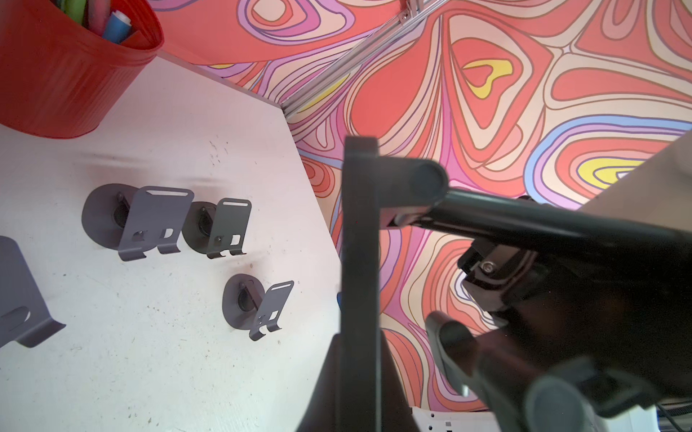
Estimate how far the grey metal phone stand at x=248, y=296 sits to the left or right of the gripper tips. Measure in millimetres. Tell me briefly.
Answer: Around 163 millimeters left.
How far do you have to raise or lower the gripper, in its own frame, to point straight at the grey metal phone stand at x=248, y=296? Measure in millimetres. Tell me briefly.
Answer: Go 209 millimeters down.
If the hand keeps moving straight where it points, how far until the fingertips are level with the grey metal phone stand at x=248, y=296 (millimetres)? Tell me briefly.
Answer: Estimated 237 millimeters.
